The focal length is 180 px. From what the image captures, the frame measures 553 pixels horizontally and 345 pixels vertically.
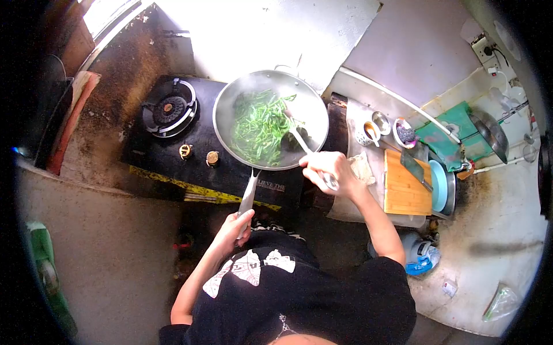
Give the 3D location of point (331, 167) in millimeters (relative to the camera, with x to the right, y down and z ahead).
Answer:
(91, -16, 326)

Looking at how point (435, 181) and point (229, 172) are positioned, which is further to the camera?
point (435, 181)

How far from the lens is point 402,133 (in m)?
0.68

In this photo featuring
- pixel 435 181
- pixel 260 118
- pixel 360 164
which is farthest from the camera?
pixel 435 181

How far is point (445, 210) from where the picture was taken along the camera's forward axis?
0.80 meters

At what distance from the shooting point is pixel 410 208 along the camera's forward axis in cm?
62.0

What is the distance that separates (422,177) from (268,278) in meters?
0.85

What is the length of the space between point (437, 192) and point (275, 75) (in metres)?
1.27

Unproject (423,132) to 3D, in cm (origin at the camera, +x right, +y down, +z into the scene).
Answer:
(75.5, -23.1, 70.8)

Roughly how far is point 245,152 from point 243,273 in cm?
36.8

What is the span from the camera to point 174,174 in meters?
0.59

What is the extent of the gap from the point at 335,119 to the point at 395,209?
0.45m

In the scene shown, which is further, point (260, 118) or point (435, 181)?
point (435, 181)

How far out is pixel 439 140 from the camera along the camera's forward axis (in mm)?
702

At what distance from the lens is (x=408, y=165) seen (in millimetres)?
693

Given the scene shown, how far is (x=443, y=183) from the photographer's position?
85.5cm

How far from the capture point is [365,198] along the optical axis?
337 mm

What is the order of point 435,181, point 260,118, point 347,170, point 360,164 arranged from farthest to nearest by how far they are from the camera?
point 435,181 → point 360,164 → point 260,118 → point 347,170

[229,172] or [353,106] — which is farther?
[353,106]

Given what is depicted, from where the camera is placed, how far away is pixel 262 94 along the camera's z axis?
57.5 cm

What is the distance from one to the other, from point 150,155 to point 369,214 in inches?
29.64

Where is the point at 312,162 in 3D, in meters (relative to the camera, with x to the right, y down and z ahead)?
(0.060, -0.027, 0.357)

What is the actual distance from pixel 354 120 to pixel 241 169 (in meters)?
0.50
